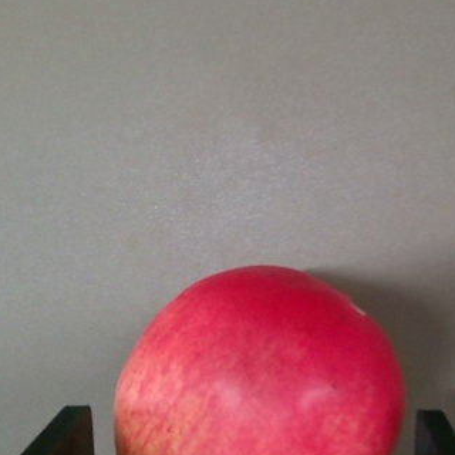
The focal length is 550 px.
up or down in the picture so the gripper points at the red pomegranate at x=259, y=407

up

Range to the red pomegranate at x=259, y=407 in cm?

about 12.1 centimeters

